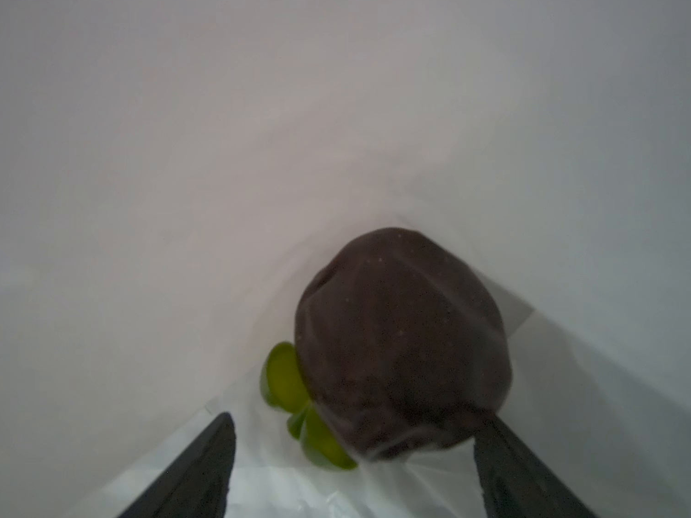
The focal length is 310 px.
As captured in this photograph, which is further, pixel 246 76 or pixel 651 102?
pixel 246 76

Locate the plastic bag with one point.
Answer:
(161, 170)

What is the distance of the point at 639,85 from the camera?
0.108m

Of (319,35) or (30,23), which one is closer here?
(319,35)

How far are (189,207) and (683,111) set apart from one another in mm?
212

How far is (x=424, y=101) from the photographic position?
0.135m

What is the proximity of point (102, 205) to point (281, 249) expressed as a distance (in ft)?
0.414

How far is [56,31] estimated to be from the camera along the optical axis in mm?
244

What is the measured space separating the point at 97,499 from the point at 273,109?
0.643ft

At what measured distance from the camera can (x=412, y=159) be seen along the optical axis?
132 millimetres

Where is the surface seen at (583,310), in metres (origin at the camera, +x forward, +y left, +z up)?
(0.102, -0.081, -0.016)

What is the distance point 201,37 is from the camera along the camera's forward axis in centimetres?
19.0

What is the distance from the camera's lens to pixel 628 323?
0.098 metres

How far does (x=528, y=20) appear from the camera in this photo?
12.6cm

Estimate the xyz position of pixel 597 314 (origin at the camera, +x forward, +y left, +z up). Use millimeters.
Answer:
(101, -84, -17)

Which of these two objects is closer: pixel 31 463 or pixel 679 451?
pixel 679 451

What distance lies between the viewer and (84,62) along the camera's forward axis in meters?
0.224

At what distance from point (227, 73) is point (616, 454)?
23.3 centimetres

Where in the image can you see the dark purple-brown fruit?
(399, 342)
